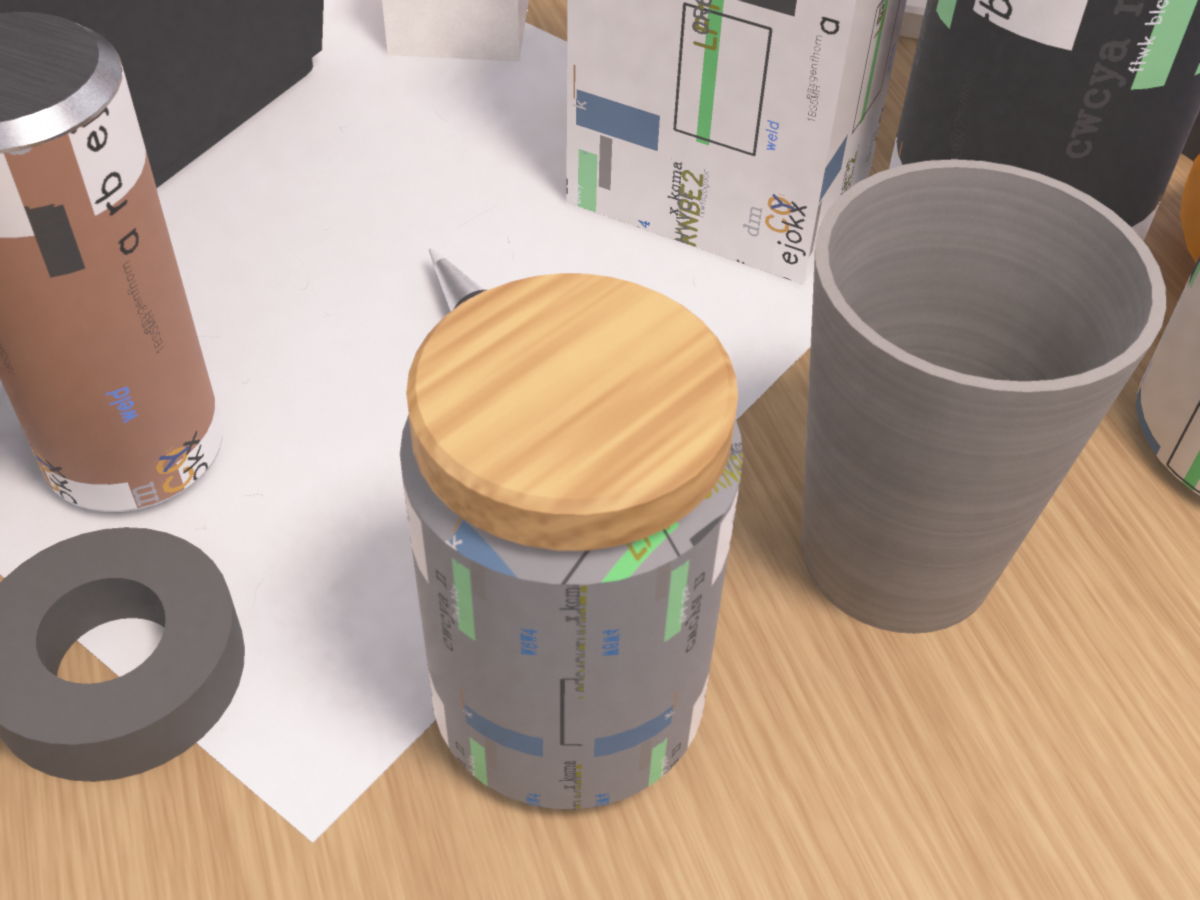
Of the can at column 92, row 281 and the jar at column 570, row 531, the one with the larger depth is the can.
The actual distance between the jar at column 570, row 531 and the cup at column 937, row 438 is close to ten centimetres.
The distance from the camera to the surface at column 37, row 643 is thirty-four centimetres.
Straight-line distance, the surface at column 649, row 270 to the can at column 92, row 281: twenty centimetres.
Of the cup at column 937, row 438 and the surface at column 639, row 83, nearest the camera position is the cup at column 937, row 438.
